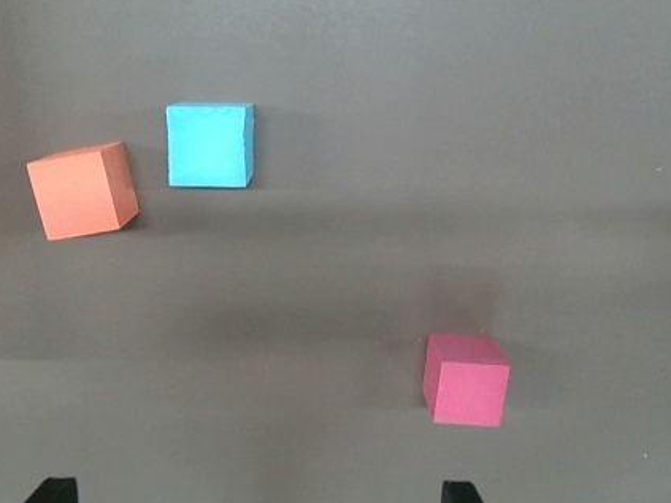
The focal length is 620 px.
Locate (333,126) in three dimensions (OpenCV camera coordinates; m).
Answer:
(-0.002, -0.105, 0.516)

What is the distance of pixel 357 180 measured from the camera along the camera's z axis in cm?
53.0

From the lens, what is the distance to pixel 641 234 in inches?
21.80

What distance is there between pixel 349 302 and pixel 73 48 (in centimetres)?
31.8

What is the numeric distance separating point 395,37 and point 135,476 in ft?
1.590

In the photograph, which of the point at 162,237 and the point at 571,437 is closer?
the point at 162,237

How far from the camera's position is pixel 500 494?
0.628 m

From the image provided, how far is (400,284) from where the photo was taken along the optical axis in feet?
1.835

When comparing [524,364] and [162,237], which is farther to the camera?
[524,364]

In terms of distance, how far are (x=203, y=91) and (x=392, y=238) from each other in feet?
0.669

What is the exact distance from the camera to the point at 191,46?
0.493 m

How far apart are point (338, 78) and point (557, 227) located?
23.1 centimetres

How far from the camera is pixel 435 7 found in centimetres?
49.3

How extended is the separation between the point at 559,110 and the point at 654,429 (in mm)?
330

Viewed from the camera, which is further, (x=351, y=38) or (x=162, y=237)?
(x=162, y=237)

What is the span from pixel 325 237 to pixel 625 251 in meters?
0.267

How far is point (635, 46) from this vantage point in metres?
0.508

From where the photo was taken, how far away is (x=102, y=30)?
0.487 m

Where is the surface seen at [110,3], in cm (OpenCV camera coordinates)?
(-18.0, -19.7, 48.2)

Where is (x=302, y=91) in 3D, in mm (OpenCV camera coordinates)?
(-28, -132, 507)

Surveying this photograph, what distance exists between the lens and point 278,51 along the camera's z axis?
1.632 feet

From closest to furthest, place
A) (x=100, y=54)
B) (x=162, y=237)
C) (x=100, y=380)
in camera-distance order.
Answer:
(x=100, y=54) → (x=162, y=237) → (x=100, y=380)

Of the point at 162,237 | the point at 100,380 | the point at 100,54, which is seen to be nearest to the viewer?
the point at 100,54
